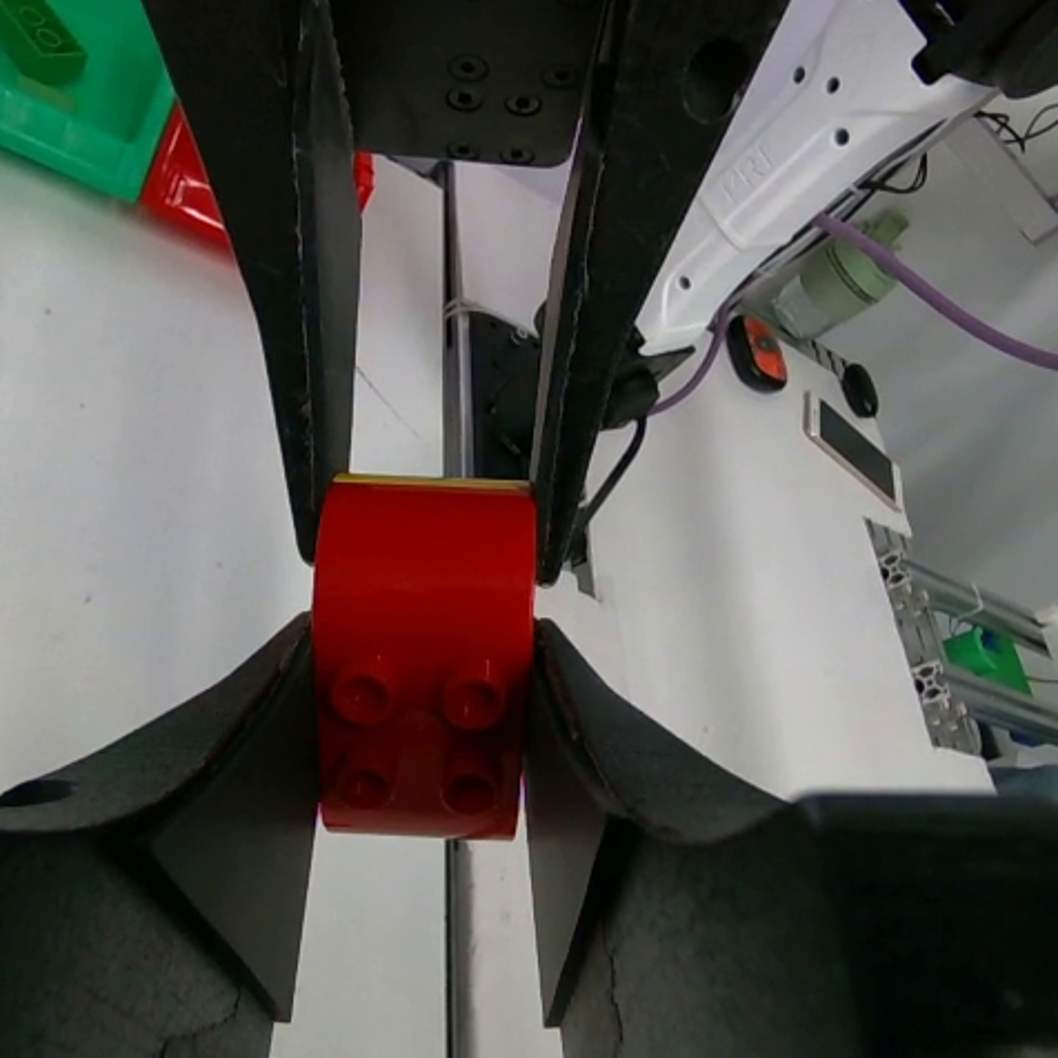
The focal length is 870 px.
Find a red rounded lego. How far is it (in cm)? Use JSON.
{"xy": [421, 659], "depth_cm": 12.6}
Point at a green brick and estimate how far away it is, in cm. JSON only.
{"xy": [41, 32], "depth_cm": 51.1}
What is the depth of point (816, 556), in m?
0.810
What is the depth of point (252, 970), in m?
0.091
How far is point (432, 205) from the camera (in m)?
0.707
